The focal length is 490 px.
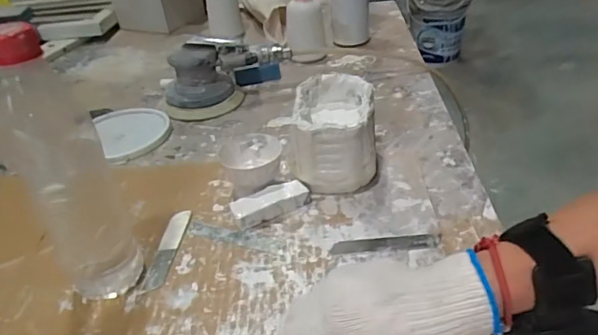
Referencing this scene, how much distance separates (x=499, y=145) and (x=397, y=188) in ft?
5.01

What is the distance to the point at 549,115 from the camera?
2.35 m

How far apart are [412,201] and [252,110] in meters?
0.29

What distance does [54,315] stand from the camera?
403 millimetres

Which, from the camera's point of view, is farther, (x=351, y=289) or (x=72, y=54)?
(x=72, y=54)

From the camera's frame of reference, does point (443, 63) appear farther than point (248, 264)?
Yes

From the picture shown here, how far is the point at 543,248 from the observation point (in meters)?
0.28

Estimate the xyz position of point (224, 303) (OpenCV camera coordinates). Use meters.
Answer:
(-0.060, 0.111, 0.401)

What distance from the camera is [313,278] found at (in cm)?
41.4

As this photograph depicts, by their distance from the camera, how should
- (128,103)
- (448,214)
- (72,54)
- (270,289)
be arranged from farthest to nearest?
(72,54), (128,103), (448,214), (270,289)

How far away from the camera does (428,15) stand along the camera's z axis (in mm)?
2488

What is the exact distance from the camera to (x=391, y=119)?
2.048 feet

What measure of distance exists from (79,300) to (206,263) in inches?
4.25

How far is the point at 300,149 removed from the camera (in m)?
0.48

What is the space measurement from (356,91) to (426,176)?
0.12 metres

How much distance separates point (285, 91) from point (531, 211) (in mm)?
1267

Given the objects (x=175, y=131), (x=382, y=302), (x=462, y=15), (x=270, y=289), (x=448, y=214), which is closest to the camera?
(x=382, y=302)

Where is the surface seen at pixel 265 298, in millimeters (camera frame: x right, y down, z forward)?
(-27, 106, 400)

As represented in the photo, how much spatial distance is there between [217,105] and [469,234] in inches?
15.22

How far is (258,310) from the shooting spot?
39.2cm

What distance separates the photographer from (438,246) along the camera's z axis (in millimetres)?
434

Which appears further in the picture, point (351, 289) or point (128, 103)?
point (128, 103)

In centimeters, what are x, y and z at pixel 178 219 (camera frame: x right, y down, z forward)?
(-11.8, 5.1, 48.5)
